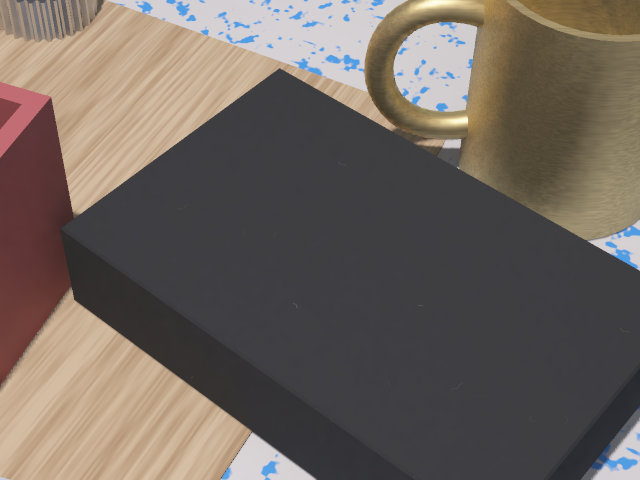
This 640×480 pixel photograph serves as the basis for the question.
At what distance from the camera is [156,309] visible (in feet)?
1.186

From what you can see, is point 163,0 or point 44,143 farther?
point 163,0

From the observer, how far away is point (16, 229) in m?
0.358

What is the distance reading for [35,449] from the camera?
361 mm

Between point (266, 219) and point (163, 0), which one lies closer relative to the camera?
point (266, 219)

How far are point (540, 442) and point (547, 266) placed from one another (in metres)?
0.063

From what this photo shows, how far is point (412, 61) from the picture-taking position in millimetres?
488

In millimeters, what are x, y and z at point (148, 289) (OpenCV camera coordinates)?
(-50, 14, 358)

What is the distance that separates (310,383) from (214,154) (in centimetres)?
9.6

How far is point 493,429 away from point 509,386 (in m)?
0.015

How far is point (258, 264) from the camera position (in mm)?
365

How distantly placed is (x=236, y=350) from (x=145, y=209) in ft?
0.204

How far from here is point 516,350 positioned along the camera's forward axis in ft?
1.132

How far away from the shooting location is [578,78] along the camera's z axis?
371 mm

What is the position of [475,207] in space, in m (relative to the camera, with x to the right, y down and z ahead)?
(0.049, -0.010, 0.383)

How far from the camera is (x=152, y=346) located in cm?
37.9

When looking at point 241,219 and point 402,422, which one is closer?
point 402,422
